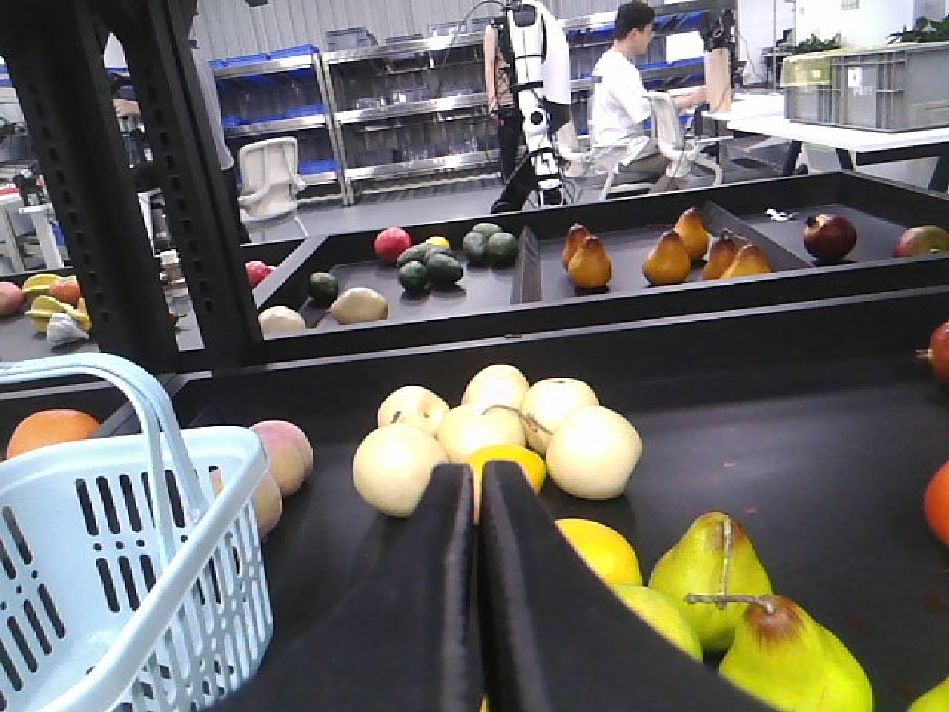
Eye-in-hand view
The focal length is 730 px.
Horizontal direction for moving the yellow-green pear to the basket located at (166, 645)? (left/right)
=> Left
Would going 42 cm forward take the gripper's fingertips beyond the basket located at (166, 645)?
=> Yes
